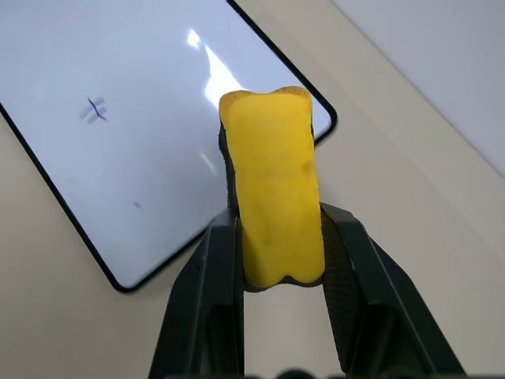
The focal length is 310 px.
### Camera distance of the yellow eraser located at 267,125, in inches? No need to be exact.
Approximately 3 in

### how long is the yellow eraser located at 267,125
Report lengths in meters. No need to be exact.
Approximately 0.05 m

